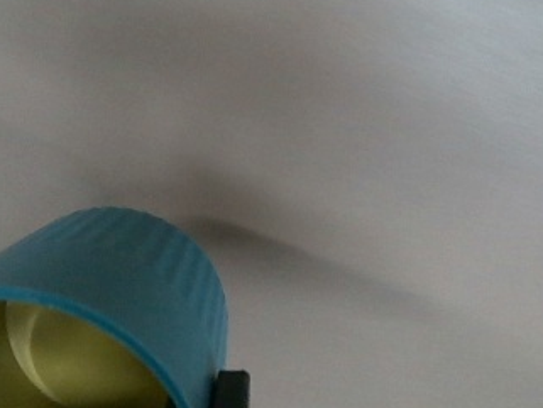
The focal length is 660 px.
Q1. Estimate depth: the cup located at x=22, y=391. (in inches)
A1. 8.1 in.

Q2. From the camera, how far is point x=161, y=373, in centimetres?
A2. 12.9 cm.

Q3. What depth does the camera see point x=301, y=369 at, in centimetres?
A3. 24.7 cm.

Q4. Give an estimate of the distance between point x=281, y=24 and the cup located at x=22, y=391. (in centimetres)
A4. 14.3 cm.

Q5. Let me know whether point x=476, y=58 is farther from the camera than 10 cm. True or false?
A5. True.

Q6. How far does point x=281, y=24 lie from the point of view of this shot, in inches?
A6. 8.4 in.

